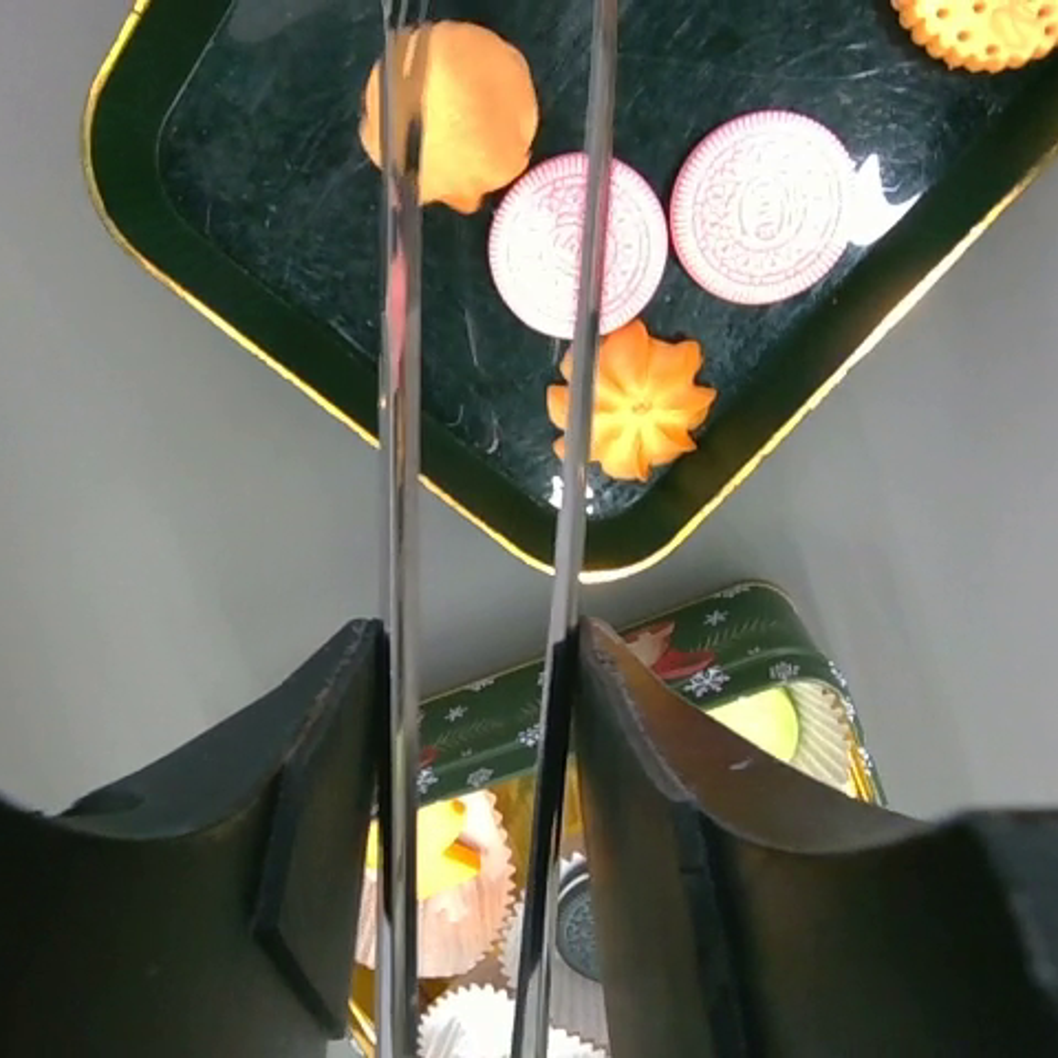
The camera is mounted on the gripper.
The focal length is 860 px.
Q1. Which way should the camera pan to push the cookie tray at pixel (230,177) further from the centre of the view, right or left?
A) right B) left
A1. A) right

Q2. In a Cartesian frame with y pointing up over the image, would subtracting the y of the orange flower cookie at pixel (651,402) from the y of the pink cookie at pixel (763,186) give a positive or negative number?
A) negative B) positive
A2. B) positive

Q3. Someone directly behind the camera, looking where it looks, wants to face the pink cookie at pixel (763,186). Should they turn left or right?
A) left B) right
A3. B) right

